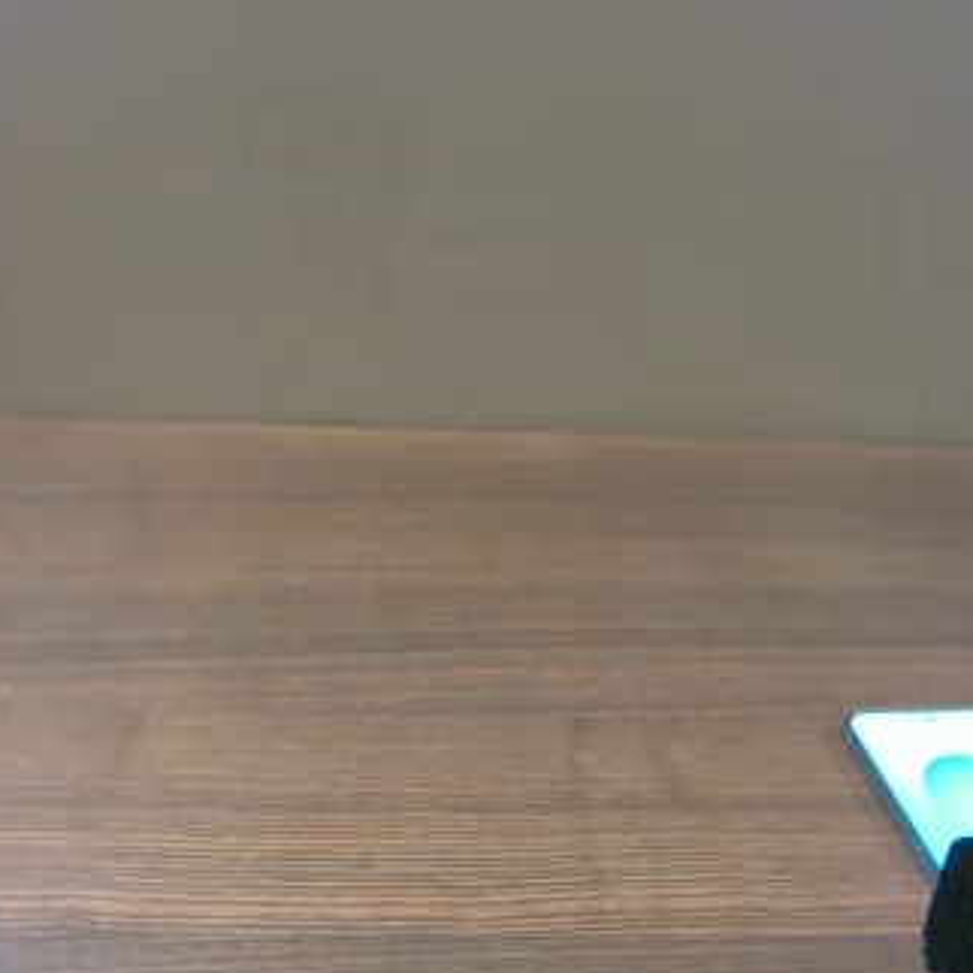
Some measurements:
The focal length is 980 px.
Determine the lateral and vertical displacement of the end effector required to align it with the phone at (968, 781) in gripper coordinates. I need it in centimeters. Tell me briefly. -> Go 19.1 cm right and 16.4 cm down.
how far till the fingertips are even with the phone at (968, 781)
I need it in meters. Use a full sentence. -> The gripper's remaining advance to be level with the phone at (968, 781) is 0.215 m.
